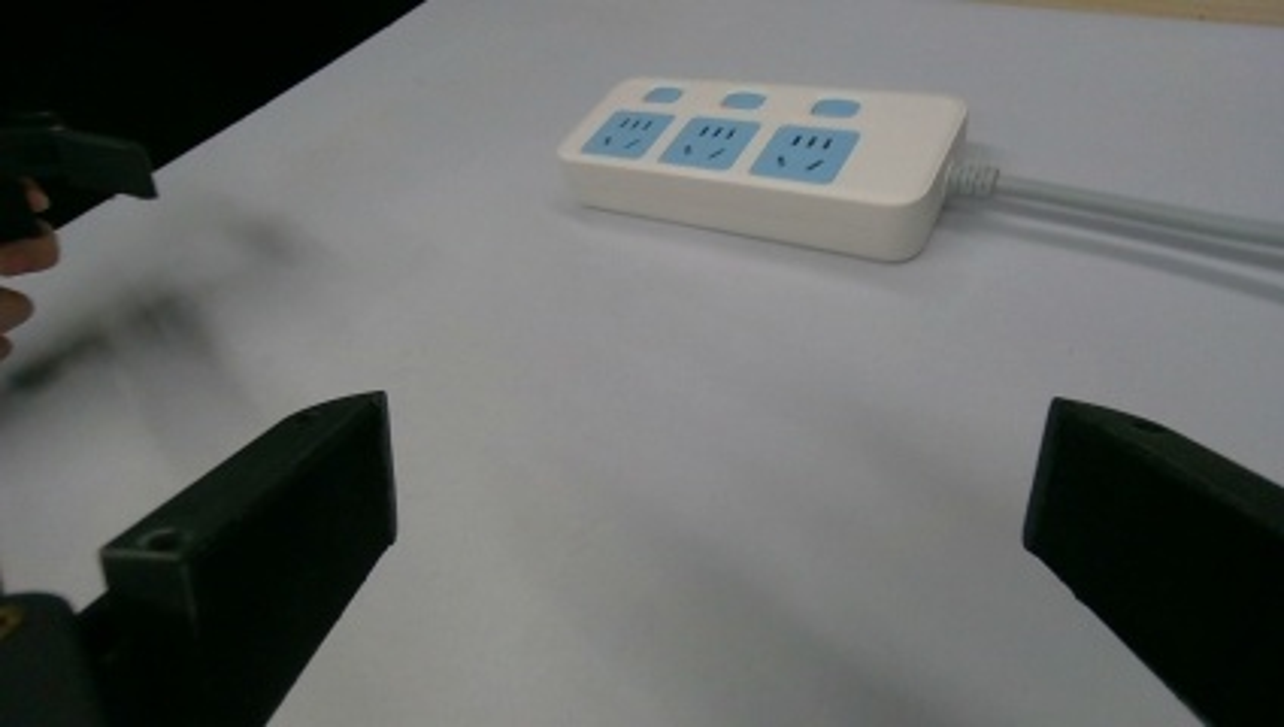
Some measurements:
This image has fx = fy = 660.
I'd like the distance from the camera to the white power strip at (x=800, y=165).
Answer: Approximately 252 millimetres.
